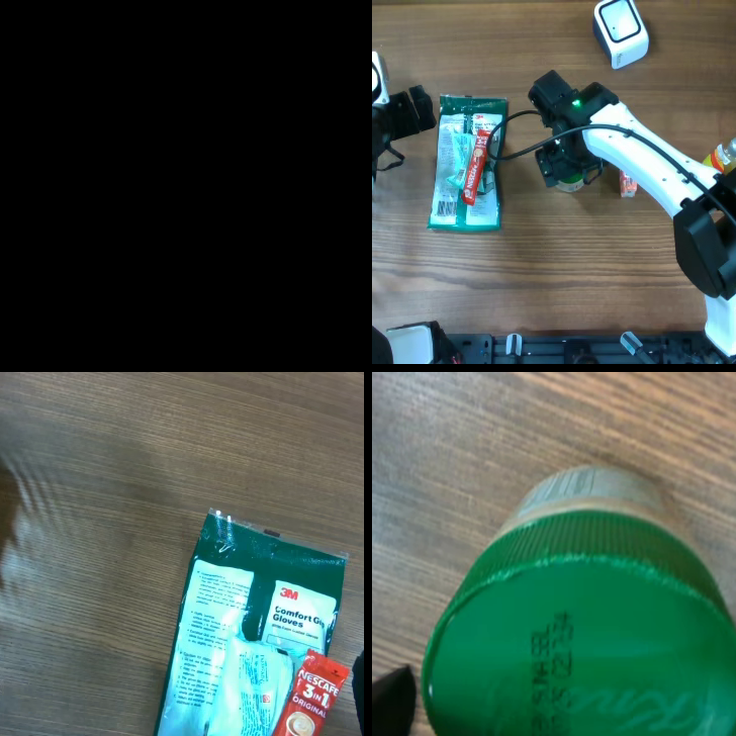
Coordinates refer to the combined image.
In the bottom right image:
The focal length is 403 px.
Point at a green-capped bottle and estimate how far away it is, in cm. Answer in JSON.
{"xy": [587, 643], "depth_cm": 7.6}
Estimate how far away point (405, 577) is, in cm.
16.6
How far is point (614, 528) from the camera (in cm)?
8.6
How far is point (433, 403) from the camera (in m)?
0.141
